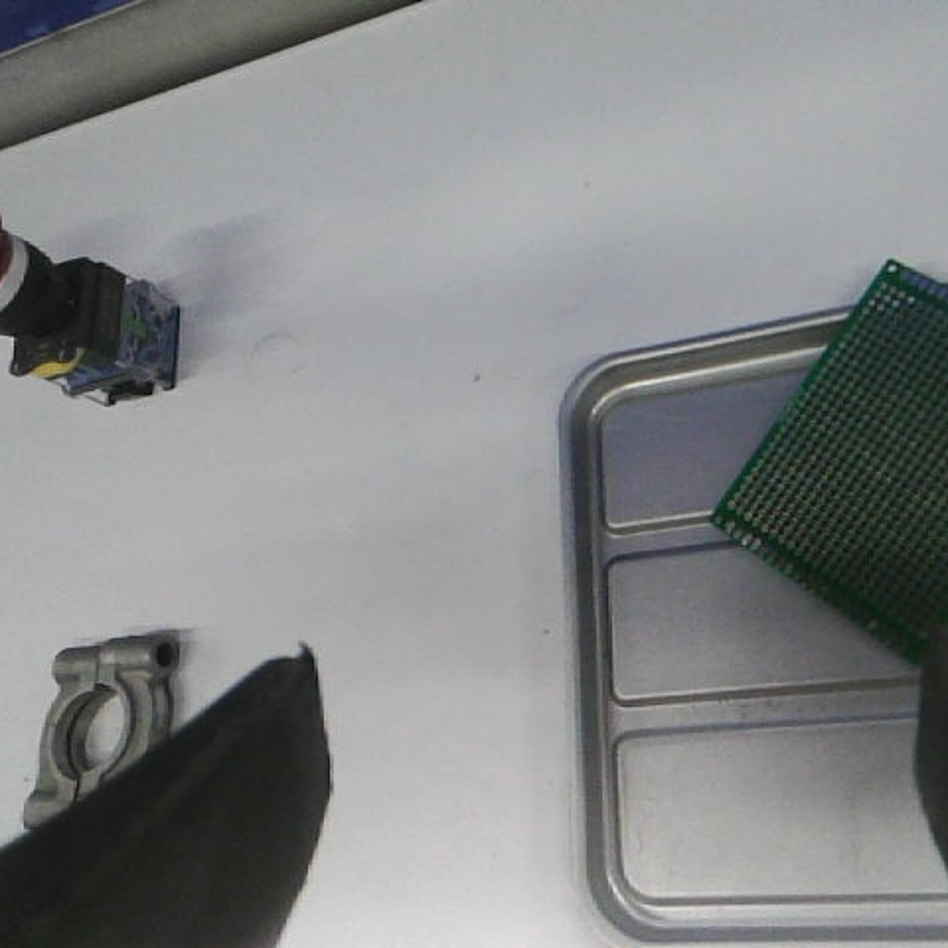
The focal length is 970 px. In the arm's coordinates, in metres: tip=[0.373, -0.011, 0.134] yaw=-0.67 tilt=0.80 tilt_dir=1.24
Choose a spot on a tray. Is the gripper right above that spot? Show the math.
Tray: at (747, 721)
Spot straight below the gripper: (805, 778)
Gap right in the picture ≈ -0.013 m
Gap up in the picture ≈ 0.013 m
Picture right, in the arm's axes = (cos(yaw), sin(yaw)) = (cos(-0.67), sin(-0.67)) = (0.784, -0.621)
Picture up, in the arm's axes = (-sin(yaw), cos(yaw)) = (0.621, 0.784)
Move = gap right × picture right + gap up × picture up = -0.013 × (0.784, -0.621) + 0.013 × (0.621, 0.784) = (-0.002, 0.018) m
Goal = tip + move = (0.373, -0.011) + (-0.002, 0.018) = (0.371, 0.007) m
Distance to move = √((-0.002)² + 0.018²) = 0.018 m
Lined up (within 0.02 m)? 0.018 < 0.02, so yes
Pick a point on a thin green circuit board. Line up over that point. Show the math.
Thin green circuit board: at (927, 433)
Spot straight below the gripper: (805, 778)
Gap right in the picture ≈ 0.038 m
Gap up in the picture ≈ 0.078 m
Picture right, in the arm's axes = (cos(yaw), sin(yaw)) = (cos(-0.67), sin(-0.67)) = (0.784, -0.621)
Picture up, in the arm's axes = (-sin(yaw), cos(yaw)) = (0.621, 0.784)
Move = gap right × picture right + gap up × picture up = 0.038 × (0.784, -0.621) + 0.078 × (0.621, 0.784) = (0.078, 0.038) m
Goal = tip + move = (0.373, -0.011) + (0.078, 0.038) = (0.451, 0.027) m
Distance to move = √(0.078² + 0.038²) = 0.087 m
Lined up already (within 0.02 m)? 0.087 ≥ 0.02, so no
